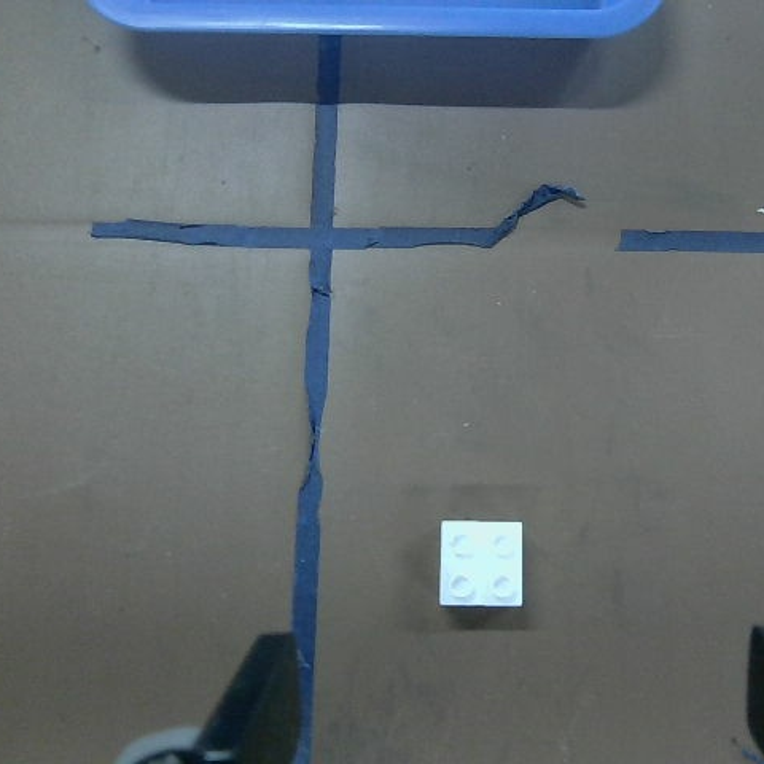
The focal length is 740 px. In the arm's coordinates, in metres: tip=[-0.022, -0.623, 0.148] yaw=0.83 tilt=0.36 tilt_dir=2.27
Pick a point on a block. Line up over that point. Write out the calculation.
Block: pixel (481, 553)
Where the gripper would land: (480, 611)
Offset right in the image ≈ 0.000 m
Offset up in the image ≈ 0.023 m
Image right, in the arm's axes = (cos(yaw), sin(yaw)) = (cos(0.83), sin(0.83)) = (0.675, 0.738)
Image up, in the arm's axes = (-sin(yaw), cos(yaw)) = (-0.738, 0.675)
Move = offset right · image right + offset up · image up = 0.000 · (0.675, 0.738) + 0.023 · (-0.738, 0.675) = (-0.017, 0.016) m
Target = tip + move = (-0.022, -0.623) + (-0.017, 0.016) = (-0.039, -0.607) m
Distance to move = √((-0.017)² + 0.016²) = 0.023 m
Lined up already (within 0.02 m)? 0.023 ≥ 0.02, so no
